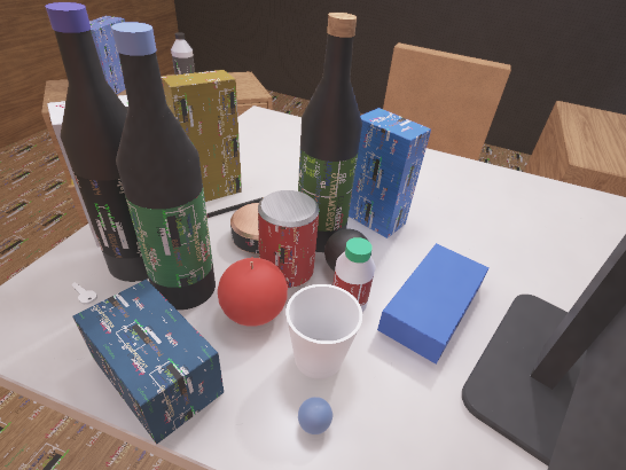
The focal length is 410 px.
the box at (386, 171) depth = 57.7cm
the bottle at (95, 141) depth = 41.3cm
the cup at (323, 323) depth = 46.3cm
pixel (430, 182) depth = 77.5cm
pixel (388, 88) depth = 160.9cm
